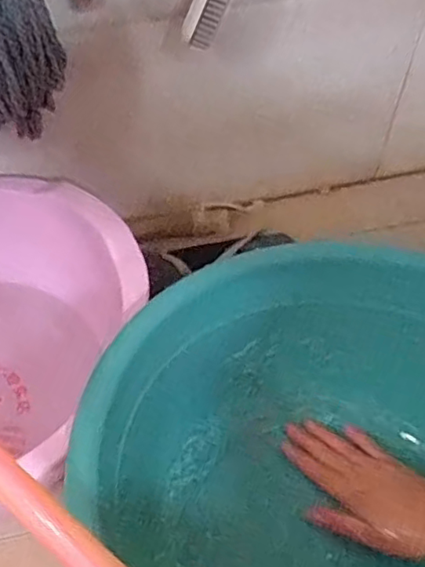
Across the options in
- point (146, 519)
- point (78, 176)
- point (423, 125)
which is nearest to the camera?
point (146, 519)

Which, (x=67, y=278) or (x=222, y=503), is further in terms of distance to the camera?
(x=67, y=278)

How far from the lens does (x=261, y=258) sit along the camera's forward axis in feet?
1.811

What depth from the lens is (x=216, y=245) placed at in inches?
32.44

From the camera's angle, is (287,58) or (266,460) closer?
(266,460)

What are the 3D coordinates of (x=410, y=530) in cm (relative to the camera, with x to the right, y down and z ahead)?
(16.2, 20.8, 53.1)

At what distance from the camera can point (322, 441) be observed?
622 millimetres

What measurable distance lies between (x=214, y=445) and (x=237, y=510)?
66mm

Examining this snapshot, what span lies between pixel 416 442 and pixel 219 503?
8.10 inches

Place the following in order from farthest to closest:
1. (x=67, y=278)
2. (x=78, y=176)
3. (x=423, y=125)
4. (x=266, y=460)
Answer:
1. (x=423, y=125)
2. (x=78, y=176)
3. (x=67, y=278)
4. (x=266, y=460)

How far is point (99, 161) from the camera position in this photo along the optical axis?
748 mm

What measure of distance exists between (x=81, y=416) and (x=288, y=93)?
533mm

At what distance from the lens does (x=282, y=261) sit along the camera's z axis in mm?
554

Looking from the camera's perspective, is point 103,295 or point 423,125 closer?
point 103,295

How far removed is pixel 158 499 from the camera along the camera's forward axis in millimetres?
550

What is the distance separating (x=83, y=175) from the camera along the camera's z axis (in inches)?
29.40

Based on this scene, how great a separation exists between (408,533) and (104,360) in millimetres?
294

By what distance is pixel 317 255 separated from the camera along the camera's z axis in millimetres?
556

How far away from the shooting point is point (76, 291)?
0.667 m

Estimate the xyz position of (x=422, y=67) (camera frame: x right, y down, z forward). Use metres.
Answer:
(0.271, -0.286, 0.866)

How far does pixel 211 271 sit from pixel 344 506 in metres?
0.252

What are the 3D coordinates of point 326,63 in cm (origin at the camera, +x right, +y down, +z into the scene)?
(13.6, -27.4, 79.2)

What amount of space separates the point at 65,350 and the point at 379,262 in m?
0.337
